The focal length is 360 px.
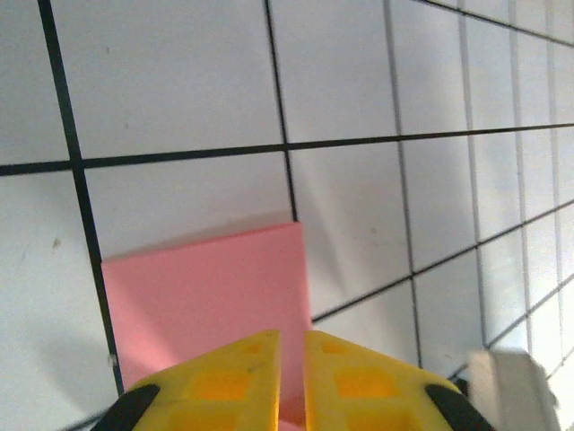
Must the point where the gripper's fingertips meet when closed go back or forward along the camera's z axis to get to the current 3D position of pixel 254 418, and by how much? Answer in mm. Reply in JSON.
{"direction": "back", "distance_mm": 38}

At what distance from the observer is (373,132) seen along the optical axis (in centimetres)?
23.3

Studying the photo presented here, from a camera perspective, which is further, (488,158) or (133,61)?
(488,158)

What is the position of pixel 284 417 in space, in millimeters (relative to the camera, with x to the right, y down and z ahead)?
(0, 110, 194)

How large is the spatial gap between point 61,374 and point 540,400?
0.582 ft

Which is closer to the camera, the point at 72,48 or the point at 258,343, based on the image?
the point at 258,343

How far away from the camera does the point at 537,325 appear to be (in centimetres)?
40.5

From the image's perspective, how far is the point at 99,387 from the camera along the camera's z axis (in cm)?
14.0

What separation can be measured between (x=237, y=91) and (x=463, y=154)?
0.712 feet

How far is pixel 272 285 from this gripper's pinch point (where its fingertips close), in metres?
0.095

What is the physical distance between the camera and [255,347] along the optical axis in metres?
0.080

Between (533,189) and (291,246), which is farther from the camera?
(533,189)

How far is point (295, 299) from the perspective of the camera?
197 mm

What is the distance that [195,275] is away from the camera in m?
0.163

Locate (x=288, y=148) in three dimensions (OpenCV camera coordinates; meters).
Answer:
(0.002, -0.037, 0.193)

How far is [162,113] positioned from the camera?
153mm

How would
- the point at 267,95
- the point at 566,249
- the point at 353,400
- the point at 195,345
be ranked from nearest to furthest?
1. the point at 353,400
2. the point at 195,345
3. the point at 267,95
4. the point at 566,249

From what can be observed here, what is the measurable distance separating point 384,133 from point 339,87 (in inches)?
1.87

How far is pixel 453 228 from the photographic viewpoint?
0.963 feet

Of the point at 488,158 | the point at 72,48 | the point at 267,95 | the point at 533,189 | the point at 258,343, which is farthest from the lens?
the point at 533,189

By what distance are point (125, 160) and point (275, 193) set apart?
7.5 cm

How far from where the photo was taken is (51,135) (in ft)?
0.425

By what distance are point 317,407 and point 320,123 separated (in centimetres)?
17.0

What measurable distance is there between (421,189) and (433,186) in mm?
16

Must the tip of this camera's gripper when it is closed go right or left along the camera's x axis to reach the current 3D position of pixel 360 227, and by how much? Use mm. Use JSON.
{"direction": "right", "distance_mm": 46}

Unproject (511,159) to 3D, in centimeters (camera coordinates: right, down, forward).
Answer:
(23.0, -5.9, 35.7)

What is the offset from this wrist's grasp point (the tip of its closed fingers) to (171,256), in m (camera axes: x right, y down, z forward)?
(-0.052, -0.017, 0.063)
